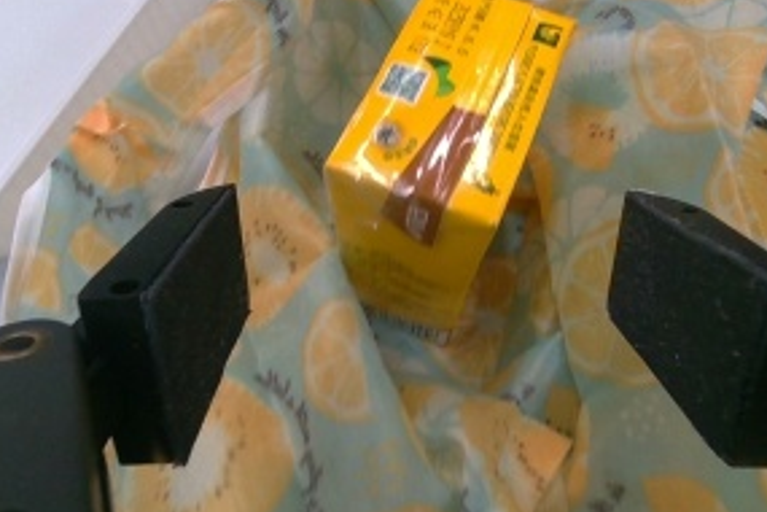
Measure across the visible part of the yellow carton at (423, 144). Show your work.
Actual size ≈ 3.8 cm
Edges: (355, 116), (514, 183)
Apparent size = √((514 − 355)² + (183 − 116)²) = 173 px
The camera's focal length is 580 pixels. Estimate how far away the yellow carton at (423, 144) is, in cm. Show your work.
Distance from the camera = focal length × actual size ÷ apparent size = 580 × 3.8 ÷ 173 = 12.7 cm
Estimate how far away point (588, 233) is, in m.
0.177
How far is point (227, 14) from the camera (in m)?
0.183
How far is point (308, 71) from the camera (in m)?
0.208
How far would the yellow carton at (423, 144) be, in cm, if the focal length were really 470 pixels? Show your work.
Distance from the camera = focal length × actual size ÷ apparent size = 470 × 3.8 ÷ 173 = 10.3 cm
